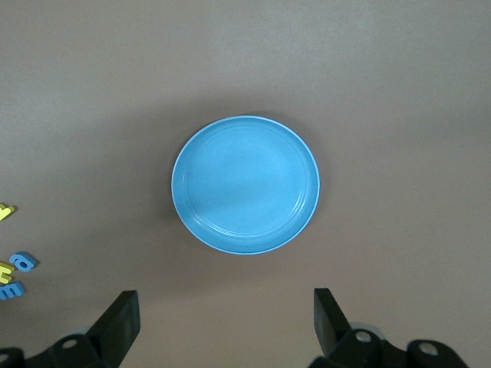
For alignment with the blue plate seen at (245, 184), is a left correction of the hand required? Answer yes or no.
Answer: no
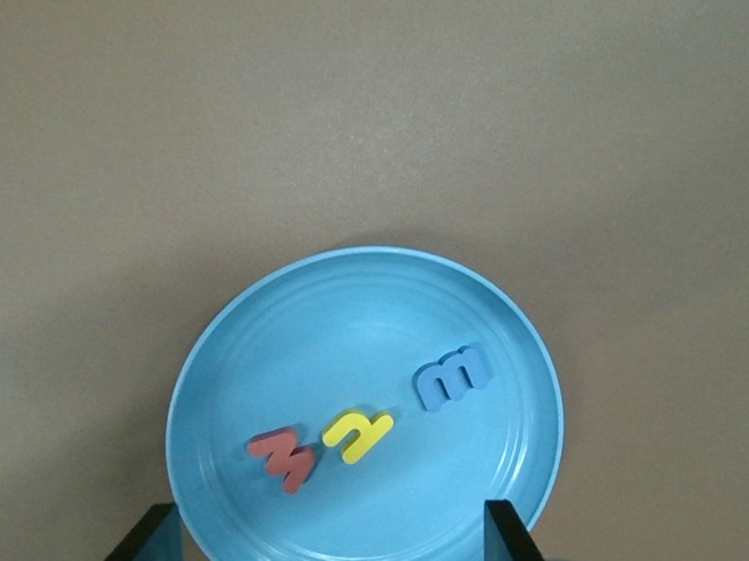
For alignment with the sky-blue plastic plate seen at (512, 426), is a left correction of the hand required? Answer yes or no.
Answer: no
